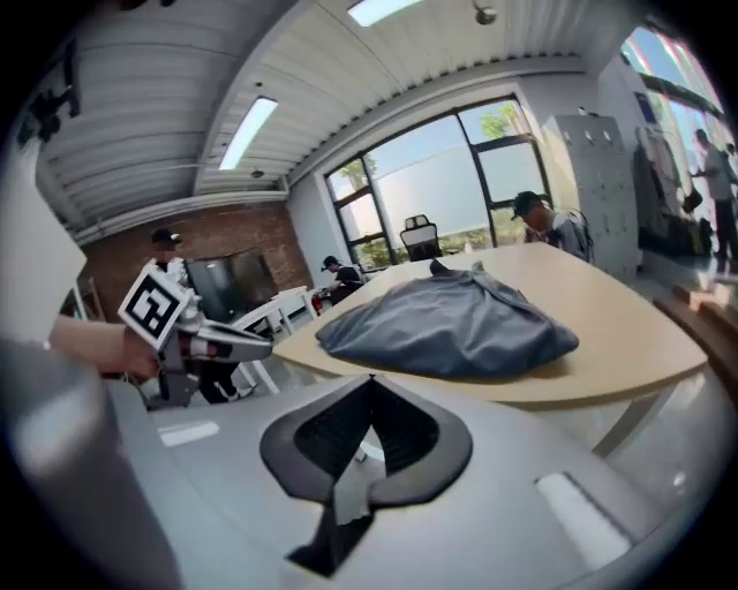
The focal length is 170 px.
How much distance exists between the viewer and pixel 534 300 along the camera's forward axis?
332 mm

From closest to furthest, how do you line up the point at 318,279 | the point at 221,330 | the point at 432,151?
the point at 221,330 → the point at 432,151 → the point at 318,279

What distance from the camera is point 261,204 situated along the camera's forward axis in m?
2.865

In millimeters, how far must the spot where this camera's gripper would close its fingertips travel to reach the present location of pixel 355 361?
261

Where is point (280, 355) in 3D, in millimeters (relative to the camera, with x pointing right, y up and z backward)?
(-276, -191, -456)

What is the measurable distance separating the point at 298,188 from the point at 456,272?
365.7 centimetres

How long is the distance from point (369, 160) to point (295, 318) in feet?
10.464

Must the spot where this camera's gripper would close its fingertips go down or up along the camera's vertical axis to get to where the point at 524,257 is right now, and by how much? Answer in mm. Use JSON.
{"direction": "up", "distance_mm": 196}

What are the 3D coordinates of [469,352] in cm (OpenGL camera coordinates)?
(14.9, -9.6, -24.3)

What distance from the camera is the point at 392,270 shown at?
114.2cm

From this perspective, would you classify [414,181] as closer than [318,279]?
Yes

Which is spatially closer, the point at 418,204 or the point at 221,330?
the point at 221,330

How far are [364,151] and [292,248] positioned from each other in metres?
2.357

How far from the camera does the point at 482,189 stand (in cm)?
193.2

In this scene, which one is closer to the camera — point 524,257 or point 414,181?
point 524,257

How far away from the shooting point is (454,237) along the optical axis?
242.9 centimetres

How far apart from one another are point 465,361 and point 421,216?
217.1 centimetres

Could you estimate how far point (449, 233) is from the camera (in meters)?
2.442

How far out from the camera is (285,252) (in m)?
3.302

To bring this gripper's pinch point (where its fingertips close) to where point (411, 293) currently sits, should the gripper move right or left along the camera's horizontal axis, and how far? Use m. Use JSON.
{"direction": "right", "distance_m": 0.118}

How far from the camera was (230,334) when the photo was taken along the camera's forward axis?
20.0cm

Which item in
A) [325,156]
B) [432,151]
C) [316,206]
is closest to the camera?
[432,151]

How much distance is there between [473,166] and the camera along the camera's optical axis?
6.177ft

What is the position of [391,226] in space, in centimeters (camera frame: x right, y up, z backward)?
(28.6, 109.2, -283.3)

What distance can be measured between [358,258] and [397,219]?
112.3cm

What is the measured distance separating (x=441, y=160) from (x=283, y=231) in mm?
3164

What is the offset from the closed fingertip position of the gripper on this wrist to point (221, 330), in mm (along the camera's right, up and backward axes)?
(-215, -5, -95)
